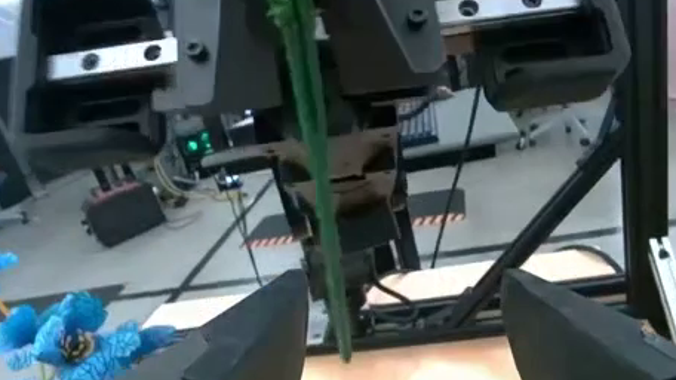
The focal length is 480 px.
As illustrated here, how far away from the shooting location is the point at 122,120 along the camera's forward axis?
0.160m

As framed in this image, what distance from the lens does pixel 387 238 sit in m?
0.259

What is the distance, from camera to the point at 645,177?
46.9 centimetres

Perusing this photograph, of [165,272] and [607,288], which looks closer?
[607,288]

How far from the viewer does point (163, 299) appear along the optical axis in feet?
9.377

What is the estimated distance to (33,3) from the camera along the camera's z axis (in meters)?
0.165

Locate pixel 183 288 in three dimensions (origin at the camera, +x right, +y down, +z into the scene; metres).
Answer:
(-0.928, 0.596, 2.922)

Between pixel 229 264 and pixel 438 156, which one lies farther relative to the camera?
pixel 229 264

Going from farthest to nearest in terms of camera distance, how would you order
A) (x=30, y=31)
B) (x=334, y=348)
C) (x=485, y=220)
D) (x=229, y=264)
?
(x=229, y=264) → (x=485, y=220) → (x=334, y=348) → (x=30, y=31)

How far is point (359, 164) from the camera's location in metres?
0.211

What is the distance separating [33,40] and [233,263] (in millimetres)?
2995

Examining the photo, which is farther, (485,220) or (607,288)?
(485,220)

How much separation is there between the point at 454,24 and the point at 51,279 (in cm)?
411.1

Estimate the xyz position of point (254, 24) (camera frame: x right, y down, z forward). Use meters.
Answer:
(-0.022, -0.044, 0.133)

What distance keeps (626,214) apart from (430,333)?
262mm

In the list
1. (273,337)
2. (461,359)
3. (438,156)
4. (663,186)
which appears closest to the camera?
(273,337)

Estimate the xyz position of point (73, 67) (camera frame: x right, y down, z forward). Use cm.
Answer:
(-8.4, -3.9, 15.8)

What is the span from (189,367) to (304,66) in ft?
0.292

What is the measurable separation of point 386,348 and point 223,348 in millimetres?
566

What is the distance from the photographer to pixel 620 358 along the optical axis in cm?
6.3

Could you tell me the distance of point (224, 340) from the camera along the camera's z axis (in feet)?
0.233

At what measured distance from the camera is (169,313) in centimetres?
82.7

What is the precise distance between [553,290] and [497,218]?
9.038 feet
